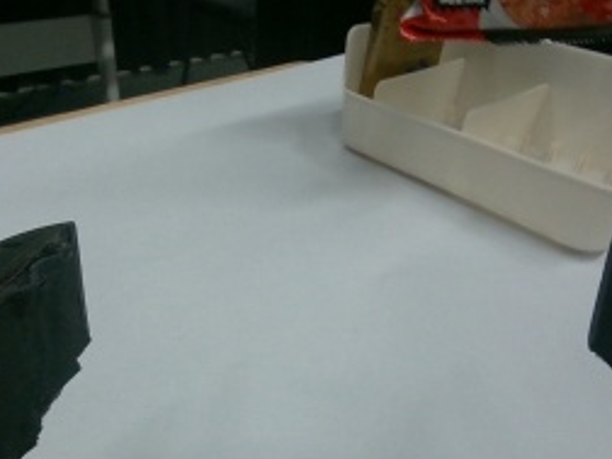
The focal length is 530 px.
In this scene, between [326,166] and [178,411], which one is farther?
[326,166]

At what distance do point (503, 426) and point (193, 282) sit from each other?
6.44 inches

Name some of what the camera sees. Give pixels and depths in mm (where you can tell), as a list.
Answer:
- brown packet [394,10]
- tray [528,168]: 326 mm

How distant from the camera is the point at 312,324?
0.865 feet

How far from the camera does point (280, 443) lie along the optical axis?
0.206m

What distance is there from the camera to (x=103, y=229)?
1.027 ft

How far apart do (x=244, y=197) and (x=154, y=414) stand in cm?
17.8

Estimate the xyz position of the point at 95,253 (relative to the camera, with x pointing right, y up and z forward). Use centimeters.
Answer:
(-11.8, -1.4, 29.2)

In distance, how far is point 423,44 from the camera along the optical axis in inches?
16.83

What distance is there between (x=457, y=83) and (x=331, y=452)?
1.184 ft

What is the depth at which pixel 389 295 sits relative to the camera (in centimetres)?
28.8

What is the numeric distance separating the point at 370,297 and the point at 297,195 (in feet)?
0.362

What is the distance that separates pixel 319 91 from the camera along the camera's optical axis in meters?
0.550

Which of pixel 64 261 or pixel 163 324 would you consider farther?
pixel 163 324

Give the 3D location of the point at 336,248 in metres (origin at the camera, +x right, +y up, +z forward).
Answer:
(0.018, -0.012, 0.319)

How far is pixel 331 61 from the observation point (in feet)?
2.101

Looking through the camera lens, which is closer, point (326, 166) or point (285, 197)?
point (285, 197)

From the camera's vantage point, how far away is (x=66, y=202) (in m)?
0.333
